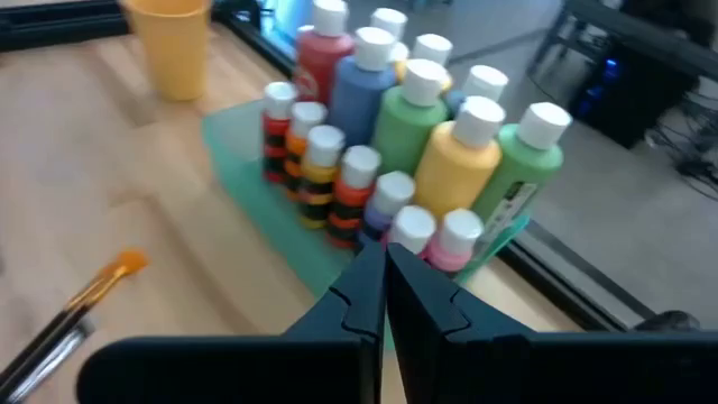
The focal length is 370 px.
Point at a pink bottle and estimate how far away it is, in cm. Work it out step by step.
Position in the image: (450, 250)
Opposite edges: (439, 232), (471, 250)
Size in the image = √((471 − 439)² + (250 − 232)²) = 37 px
Actual size ≈ 2.4 cm
Depth = focal length × actual size ÷ size in the image = 370 × 2.4 ÷ 37 = 24.0 cm
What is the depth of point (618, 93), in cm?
215.2
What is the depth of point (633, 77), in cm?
206.5
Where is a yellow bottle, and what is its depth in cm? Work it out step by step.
Position in the image: (462, 153)
Opposite edges: (429, 139), (490, 175)
Size in the image = √((490 − 429)² + (175 − 139)²) = 71 px
Actual size ≈ 4.8 cm
Depth = focal length × actual size ÷ size in the image = 370 × 4.8 ÷ 71 = 25.0 cm
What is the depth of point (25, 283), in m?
0.261
